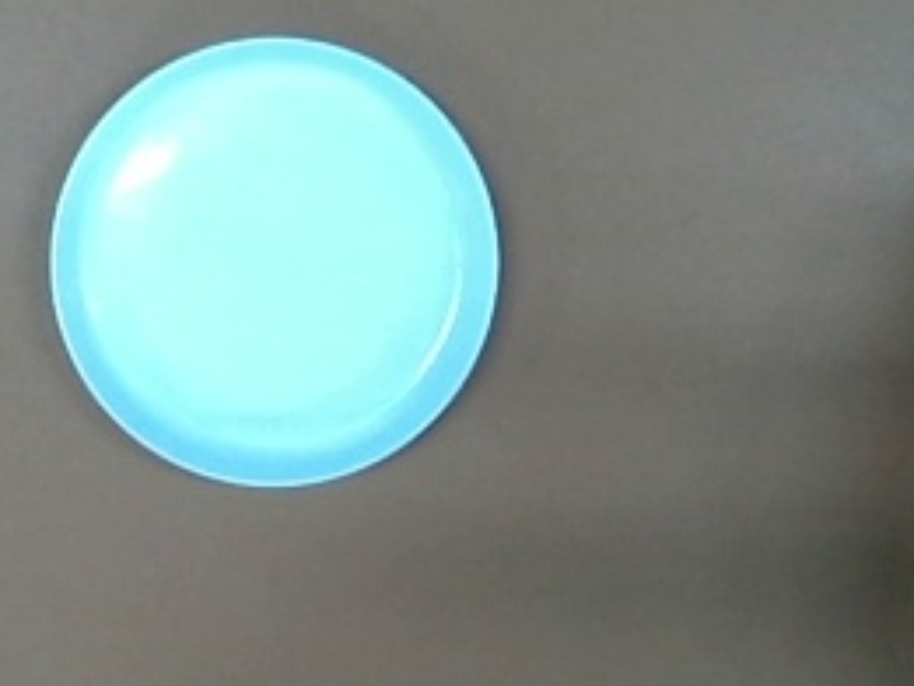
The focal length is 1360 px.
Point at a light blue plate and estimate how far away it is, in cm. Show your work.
Pixel: (278, 236)
Opposite edges: (54, 262), (499, 262)
Span in the image = 499 − 54 = 445 px
Actual span ≈ 18.7 cm
Depth = focal length × actual span ÷ span in the image = 1360 × 18.7 ÷ 445 = 57.2 cm
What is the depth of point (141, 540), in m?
0.60
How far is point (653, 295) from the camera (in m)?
0.59
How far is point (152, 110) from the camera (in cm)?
56.6
